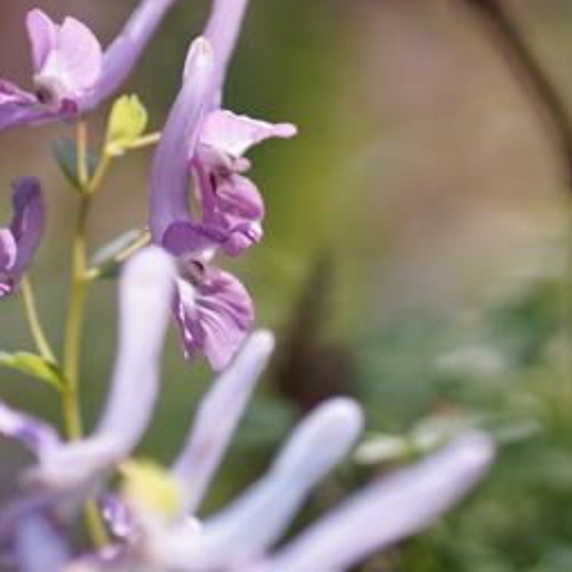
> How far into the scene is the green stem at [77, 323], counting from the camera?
10.3 centimetres.
